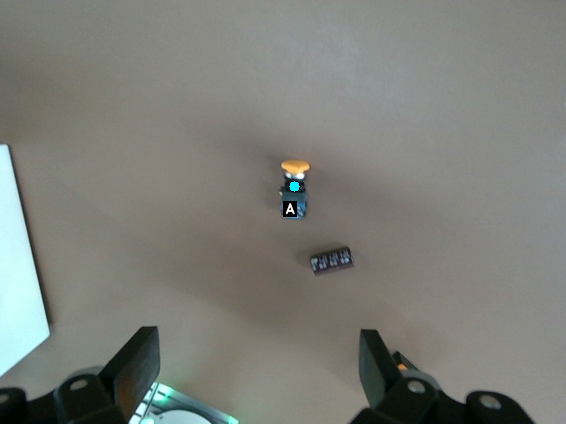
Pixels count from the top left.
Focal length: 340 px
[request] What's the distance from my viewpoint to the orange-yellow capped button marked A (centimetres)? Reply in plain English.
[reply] 48.2cm from the camera.
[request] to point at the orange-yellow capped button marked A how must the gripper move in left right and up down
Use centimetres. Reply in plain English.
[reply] That's 2.7cm to the right and 6.0cm up.
